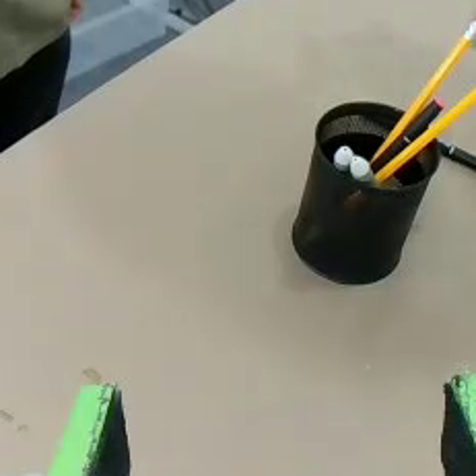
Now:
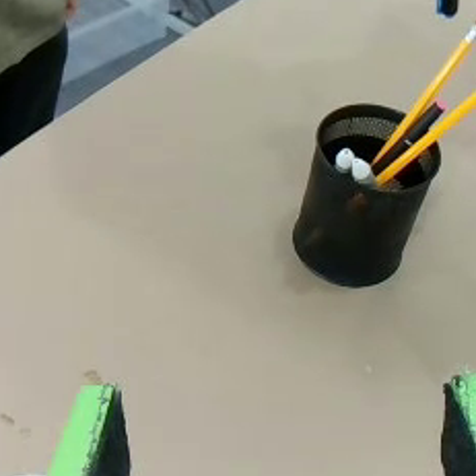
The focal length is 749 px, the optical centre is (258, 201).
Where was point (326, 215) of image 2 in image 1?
[325, 212]
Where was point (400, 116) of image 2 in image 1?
[399, 114]
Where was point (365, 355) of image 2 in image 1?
[365, 354]
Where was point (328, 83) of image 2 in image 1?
[324, 80]
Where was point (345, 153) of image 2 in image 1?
[343, 150]
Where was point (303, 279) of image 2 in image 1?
[302, 277]
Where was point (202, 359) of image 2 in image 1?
[202, 358]
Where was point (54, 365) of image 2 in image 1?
[53, 364]
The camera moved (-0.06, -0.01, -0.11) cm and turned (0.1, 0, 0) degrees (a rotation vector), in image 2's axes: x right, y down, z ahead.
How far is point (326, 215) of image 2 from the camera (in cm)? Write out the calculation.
In image 1: (325, 212)
Lens distortion: small
Corrected for the turn = (325, 212) rotated by (-0.1, 0, 0) degrees = (325, 213)
Parallax in y = 213 − 215 = -2 px, too small to triangulate
Depth ≈ 47.8 cm
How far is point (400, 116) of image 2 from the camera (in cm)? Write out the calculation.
In image 1: (399, 114)
Lens distortion: small
Corrected for the turn = (399, 114) rotated by (-0.1, 0, 0) degrees = (399, 115)
Parallax in x = 399 − 400 = -1 px, too small to triangulate
Depth ≈ 51.0 cm
